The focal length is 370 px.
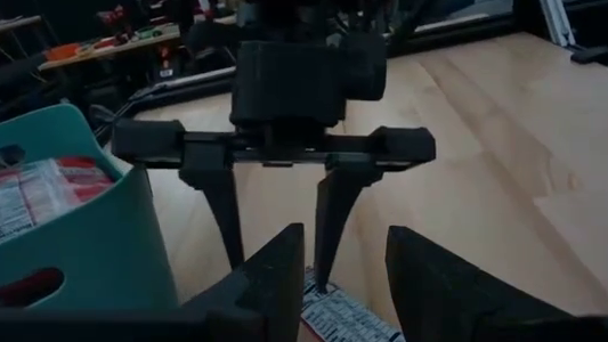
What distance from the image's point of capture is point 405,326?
0.089 meters

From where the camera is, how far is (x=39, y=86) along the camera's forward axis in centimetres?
343.5

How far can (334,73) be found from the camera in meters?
0.169

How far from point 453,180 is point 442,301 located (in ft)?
0.917

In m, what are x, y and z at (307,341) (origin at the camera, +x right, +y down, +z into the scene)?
(0.002, 0.100, 0.213)

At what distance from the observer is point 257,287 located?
6.7cm

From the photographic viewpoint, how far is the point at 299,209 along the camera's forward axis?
0.348 metres

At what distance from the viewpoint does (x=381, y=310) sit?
23.1cm

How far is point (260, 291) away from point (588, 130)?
0.398 meters

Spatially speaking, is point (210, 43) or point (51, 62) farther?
point (51, 62)

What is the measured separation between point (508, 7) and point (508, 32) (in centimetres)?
9.1

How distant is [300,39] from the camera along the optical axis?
0.214m

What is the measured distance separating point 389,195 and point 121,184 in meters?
0.219

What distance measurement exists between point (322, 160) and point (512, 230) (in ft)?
0.513

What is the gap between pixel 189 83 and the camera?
763 millimetres

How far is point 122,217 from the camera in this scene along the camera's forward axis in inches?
7.82

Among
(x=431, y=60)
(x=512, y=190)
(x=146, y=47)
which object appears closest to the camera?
(x=512, y=190)

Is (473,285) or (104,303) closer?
(473,285)

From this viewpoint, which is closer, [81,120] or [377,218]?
[377,218]

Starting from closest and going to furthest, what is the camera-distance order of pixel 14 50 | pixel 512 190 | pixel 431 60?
pixel 512 190 < pixel 431 60 < pixel 14 50

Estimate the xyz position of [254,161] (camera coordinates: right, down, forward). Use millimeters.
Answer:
(-29, -6, 219)

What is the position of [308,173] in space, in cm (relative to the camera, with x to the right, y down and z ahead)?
(0.5, 0.3, 39.6)

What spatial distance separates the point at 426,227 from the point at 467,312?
0.235 metres
